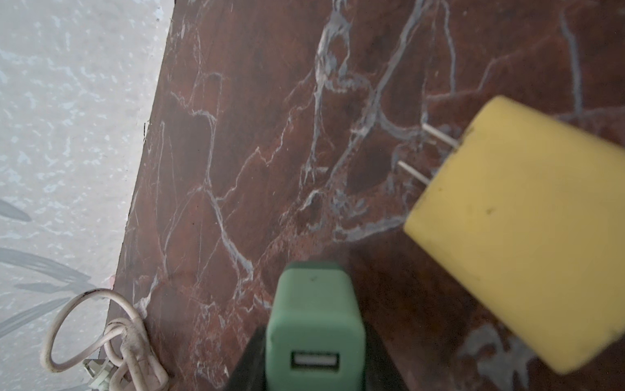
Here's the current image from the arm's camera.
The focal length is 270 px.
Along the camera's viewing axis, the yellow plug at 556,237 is 5.6 cm out.
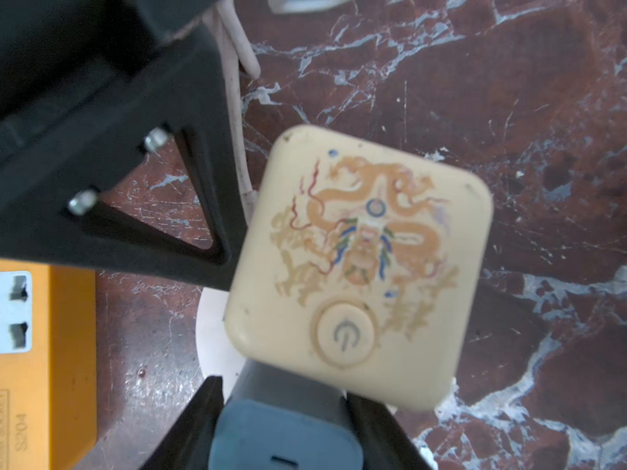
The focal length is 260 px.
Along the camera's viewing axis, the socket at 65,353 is 11.4 cm out.
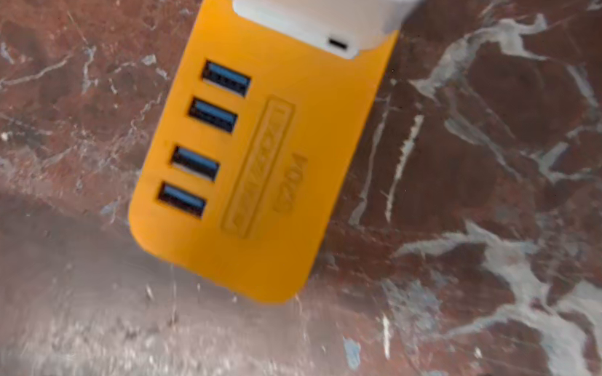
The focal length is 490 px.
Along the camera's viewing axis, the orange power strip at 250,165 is 12.5 cm out.
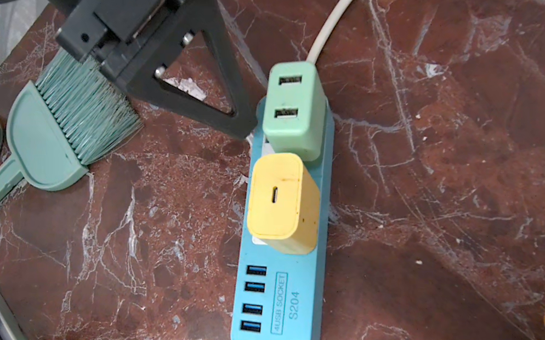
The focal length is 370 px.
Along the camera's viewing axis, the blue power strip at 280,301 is 21.0 cm out.
